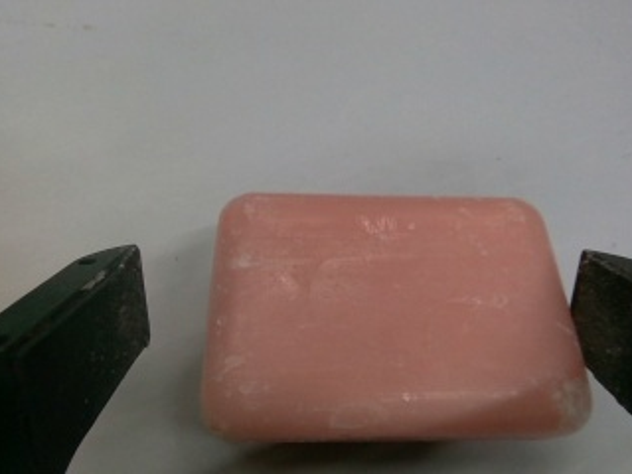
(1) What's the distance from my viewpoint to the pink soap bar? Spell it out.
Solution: Eight centimetres.
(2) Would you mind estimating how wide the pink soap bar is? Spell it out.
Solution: Five centimetres.
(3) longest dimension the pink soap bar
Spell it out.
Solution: Seven centimetres.
